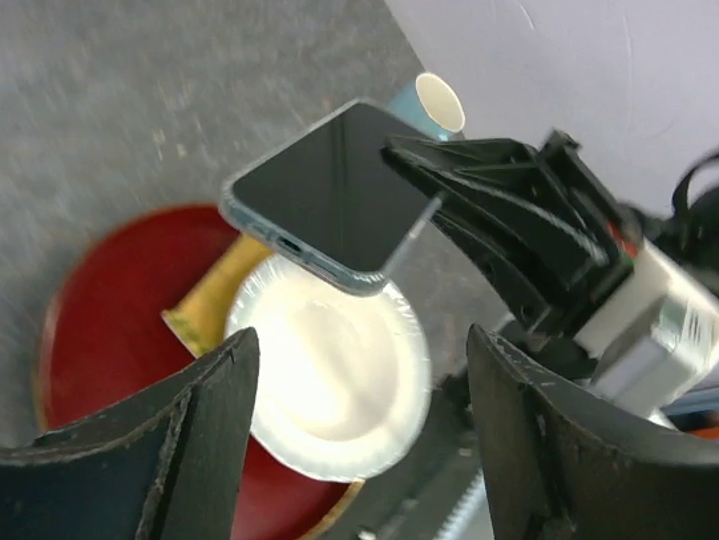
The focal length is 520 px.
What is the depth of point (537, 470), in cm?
8.8
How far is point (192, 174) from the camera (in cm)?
50.1
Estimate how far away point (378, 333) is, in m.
0.515
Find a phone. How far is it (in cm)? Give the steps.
Location: (322, 198)
Endpoints: (278, 149), (417, 234)
Size in pixels = sqrt((417 - 278)^2 + (234 - 149)^2) = 163 px
Real size ≈ 7.3 cm
Distance = focal length * real size / size in pixels = 520 * 7.3 / 163 = 23.3 cm
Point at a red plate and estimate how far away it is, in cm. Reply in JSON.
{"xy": [109, 345], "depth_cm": 39.3}
